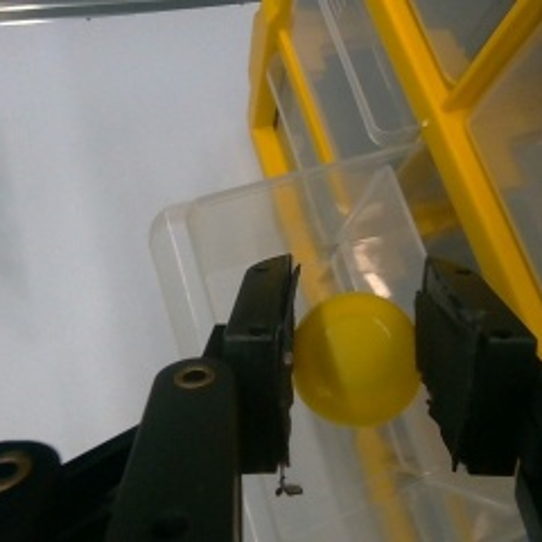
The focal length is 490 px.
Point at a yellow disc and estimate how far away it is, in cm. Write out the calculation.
Position in the image: (353, 348)
Edge pixels: (356, 294), (356, 425)
Size in pixels = 425 − 294 = 131 px
Physical size ≈ 2.2 cm
Distance from the camera = focal length × physical size / size in pixels = 490 × 2.2 / 131 = 8.2 cm
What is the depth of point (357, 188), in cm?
17.1
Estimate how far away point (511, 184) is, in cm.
14.3
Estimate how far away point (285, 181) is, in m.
0.154
